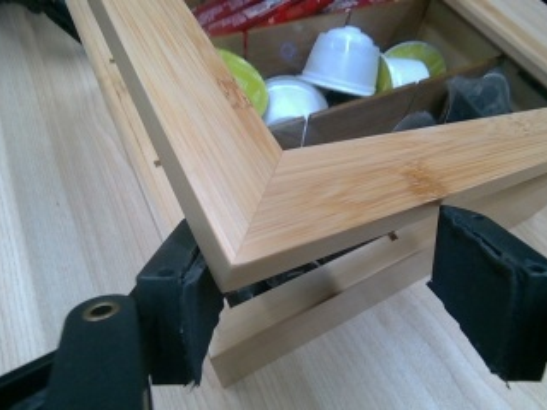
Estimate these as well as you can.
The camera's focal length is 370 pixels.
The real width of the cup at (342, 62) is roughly 4 centimetres.
